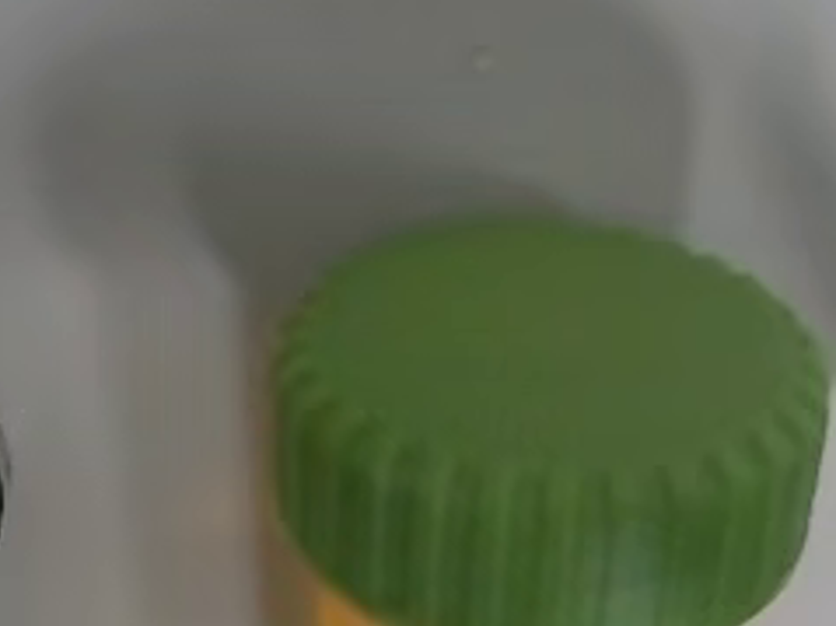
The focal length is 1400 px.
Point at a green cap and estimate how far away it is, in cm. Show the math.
Location: (550, 424)
Opposite edges: (278, 440), (823, 440)
Span in pixels = 823 - 278 = 545 px
Real span ~ 3.2 cm
Depth = focal length * real span / span in pixels = 1400 * 3.2 / 545 = 8.2 cm
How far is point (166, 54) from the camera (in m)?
0.090
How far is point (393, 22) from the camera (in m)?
0.090
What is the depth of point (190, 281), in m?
0.098
